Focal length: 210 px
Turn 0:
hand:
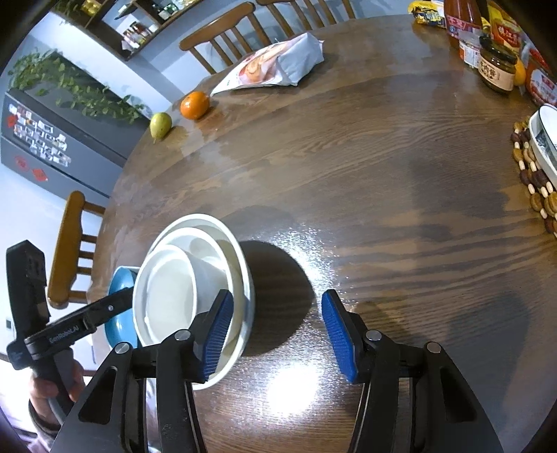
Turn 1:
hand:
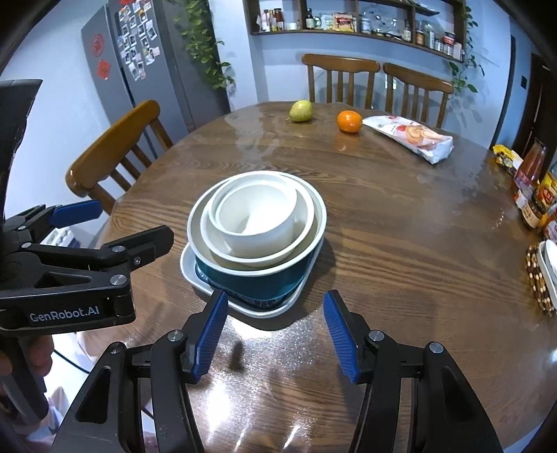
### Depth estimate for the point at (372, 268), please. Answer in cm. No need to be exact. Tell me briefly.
Close to 24 centimetres.

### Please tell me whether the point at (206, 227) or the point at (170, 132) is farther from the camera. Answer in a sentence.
The point at (170, 132) is further away.

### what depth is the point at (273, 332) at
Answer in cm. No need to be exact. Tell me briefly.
Looks like 20 centimetres.

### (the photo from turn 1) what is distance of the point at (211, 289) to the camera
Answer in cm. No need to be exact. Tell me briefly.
Depth: 22 centimetres.

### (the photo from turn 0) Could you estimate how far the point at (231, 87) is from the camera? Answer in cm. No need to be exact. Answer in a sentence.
The camera is 31 centimetres from the point at (231, 87).

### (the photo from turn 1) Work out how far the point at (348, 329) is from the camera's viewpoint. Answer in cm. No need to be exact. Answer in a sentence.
It's roughly 9 centimetres from the lens.

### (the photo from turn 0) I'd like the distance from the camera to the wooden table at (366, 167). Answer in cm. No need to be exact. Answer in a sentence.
It's roughly 17 centimetres from the lens.

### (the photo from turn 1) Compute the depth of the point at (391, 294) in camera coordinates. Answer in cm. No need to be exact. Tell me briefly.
Maybe 21 centimetres.

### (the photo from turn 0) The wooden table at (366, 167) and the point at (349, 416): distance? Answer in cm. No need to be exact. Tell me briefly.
Somewhere around 21 centimetres.

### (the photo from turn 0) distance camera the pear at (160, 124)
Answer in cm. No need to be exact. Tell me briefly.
Roughly 39 centimetres from the viewpoint.

